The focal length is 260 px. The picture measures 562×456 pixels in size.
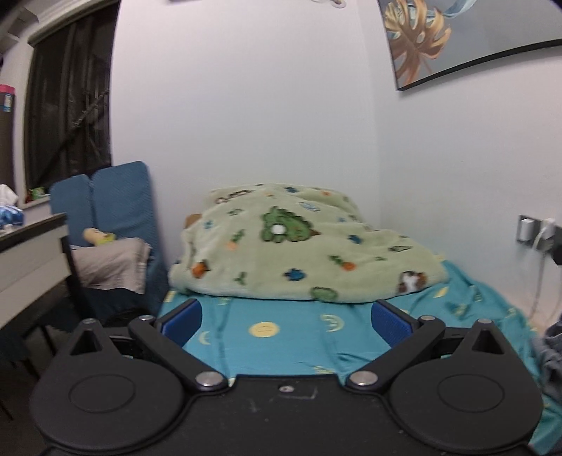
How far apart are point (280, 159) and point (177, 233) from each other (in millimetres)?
671

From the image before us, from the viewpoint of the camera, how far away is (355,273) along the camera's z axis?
2.466 feet

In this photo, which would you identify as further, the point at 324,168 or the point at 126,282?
the point at 324,168

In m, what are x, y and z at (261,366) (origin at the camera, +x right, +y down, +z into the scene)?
(-0.052, 0.251, 0.479)

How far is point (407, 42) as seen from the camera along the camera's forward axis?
798 mm

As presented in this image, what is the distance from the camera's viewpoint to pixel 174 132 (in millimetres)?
1179

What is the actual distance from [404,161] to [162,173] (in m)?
1.22

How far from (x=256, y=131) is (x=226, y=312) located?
939mm

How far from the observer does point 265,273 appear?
2.504 ft

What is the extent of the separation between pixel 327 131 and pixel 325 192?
34.9 cm

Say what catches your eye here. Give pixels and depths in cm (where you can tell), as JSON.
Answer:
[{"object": "green fleece blanket", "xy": [299, 246], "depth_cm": 82.0}, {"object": "grey-blue crumpled fabric", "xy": [549, 354]}, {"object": "bed sheet", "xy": [281, 347], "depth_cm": 53.5}]

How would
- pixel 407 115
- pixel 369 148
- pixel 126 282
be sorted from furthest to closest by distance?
1. pixel 369 148
2. pixel 407 115
3. pixel 126 282

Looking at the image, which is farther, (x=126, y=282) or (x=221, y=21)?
(x=221, y=21)

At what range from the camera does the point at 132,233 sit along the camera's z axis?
115.9cm

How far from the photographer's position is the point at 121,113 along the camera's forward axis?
1.09 meters

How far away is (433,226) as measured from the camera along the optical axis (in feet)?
3.27

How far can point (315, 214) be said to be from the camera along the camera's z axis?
0.96 m

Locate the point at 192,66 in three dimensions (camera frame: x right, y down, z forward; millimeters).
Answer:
(-501, -924, 1095)
